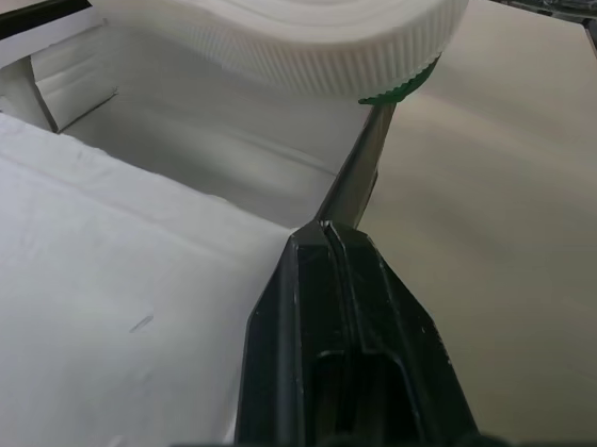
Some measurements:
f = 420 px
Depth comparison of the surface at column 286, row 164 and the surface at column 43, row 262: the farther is the surface at column 286, row 164.
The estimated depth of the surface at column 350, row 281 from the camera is 6.8 centimetres.
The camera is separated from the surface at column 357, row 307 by 6.4 centimetres.
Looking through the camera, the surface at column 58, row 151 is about 10.6 centimetres away.
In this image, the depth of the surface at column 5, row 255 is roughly 8.8 centimetres.
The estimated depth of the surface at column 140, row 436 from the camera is 6.9 centimetres.
